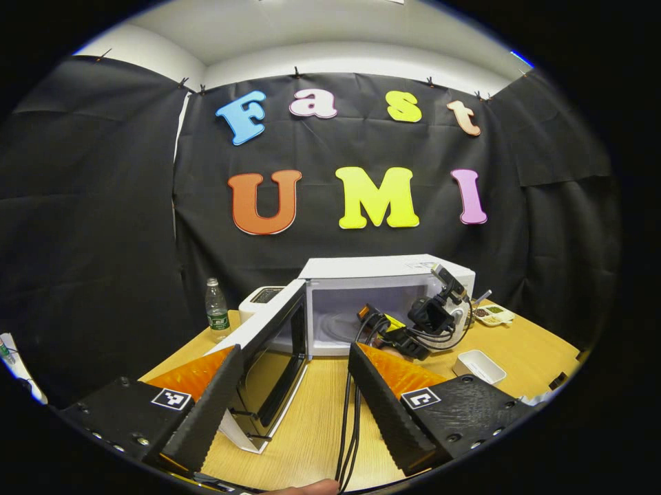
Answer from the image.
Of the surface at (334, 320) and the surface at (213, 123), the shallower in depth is the surface at (334, 320).
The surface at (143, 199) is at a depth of 0.59m.
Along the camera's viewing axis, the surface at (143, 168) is 0.56m out.
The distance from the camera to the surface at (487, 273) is 0.85m.
